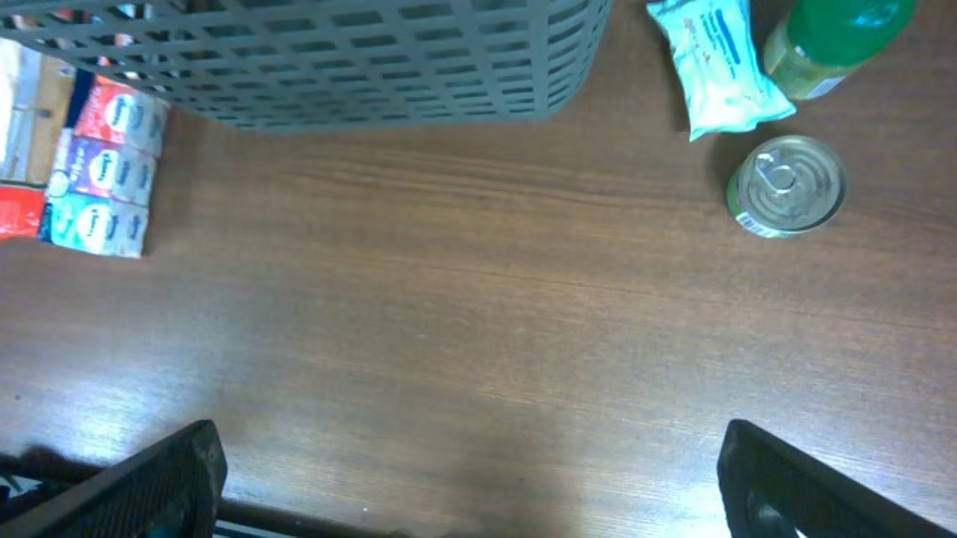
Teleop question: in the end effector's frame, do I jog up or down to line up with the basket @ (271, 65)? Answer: up
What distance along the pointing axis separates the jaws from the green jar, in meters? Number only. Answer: 0.295
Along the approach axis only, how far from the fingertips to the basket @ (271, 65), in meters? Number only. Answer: 0.258
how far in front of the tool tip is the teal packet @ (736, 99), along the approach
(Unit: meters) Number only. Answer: 0.336
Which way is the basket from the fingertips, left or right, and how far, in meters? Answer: 0.130 left
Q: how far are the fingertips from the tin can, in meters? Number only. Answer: 0.380
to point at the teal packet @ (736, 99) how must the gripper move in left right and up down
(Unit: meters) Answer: 0.207 right, then 0.034 up
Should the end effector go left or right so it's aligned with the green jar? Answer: right
